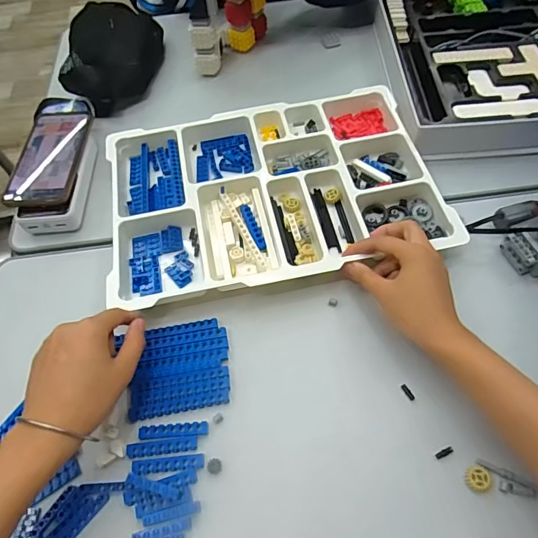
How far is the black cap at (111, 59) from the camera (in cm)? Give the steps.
Edges: (108, 2), (108, 117)
True size ≈ 17.4 cm
Apparent size = 117 − 2 = 115 px
Focal length ≈ 440 px
Depth = focal length × true size ÷ apparent size = 440 × 17.4 ÷ 115 = 66.6 cm
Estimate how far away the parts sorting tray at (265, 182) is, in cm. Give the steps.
Edges: (105, 294), (463, 222)
True size ≈ 43.7 cm
Apparent size = √((463 − 105)² + (294 − 222)²) = 365 px
Depth = focal length × true size ÷ apparent size = 440 × 43.7 ÷ 365 = 52.7 cm
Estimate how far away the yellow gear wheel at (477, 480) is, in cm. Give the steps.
Edges: (477, 464), (477, 493)
True size ≈ 2.4 cm
Apparent size = 493 − 464 = 29 px
Depth = focal length × true size ÷ apparent size = 440 × 2.4 ÷ 29 = 36.4 cm
